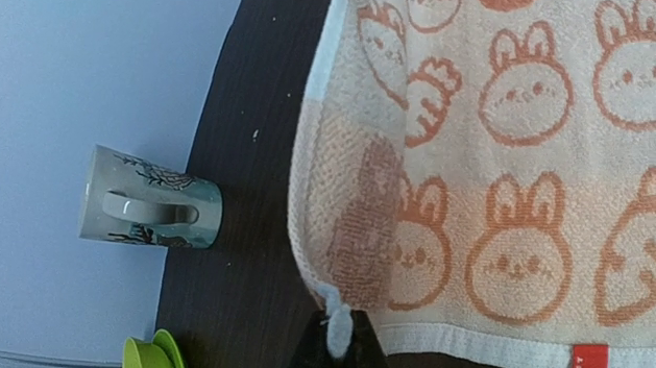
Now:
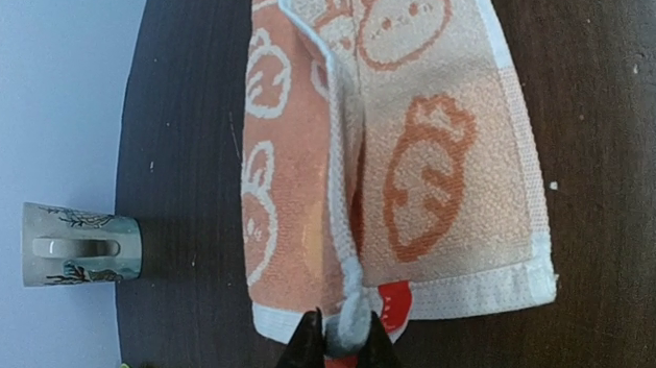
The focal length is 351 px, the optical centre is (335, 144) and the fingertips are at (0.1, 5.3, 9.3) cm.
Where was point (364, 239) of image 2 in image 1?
[567, 295]
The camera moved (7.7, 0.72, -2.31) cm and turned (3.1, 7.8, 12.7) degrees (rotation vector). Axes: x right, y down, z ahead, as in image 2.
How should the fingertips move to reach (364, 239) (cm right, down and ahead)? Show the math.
Match in image 1: (567, 295)
Lens distortion: too large to triangulate
Estimated depth ≈ 14.3 cm
Right of the camera = (x − centre x) × depth / focal length = (364 − 335) × 14.3 / 351 = 1.2 cm
Down from the camera = (y − centre y) × depth / focal length = (239 − 144) × 14.3 / 351 = 3.9 cm
From the fingertips = (right, down, depth) − fingertips = (1.2, 3.9, 14.3) − (0.1, 5.3, 9.3) = (1.1, -1.4, 5.0) cm
Between the fingers? no
